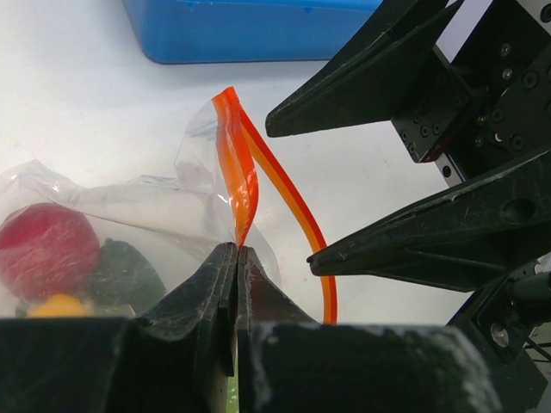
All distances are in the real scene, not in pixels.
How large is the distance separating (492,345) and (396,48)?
44.4 centimetres

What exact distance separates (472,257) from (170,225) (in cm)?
26.7

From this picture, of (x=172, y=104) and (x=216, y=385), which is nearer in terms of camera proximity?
(x=216, y=385)

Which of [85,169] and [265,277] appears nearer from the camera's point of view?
[265,277]

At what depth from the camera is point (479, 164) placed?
192mm

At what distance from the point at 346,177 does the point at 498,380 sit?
0.308 metres

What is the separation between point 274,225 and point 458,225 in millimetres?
289

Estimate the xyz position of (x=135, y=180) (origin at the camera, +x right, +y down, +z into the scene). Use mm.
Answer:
(-143, -27, 371)

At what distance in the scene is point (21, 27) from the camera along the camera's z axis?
38.8 cm

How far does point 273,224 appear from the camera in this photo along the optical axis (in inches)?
16.56

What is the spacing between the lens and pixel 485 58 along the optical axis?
17.8 centimetres

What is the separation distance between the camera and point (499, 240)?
0.160 m

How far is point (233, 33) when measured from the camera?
43.3 centimetres

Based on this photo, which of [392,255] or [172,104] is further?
[172,104]

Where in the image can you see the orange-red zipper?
(246, 172)

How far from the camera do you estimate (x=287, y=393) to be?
30 millimetres

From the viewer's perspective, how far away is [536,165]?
12.7 centimetres

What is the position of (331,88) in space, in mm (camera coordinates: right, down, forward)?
(28, -60, 193)

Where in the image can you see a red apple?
(44,249)
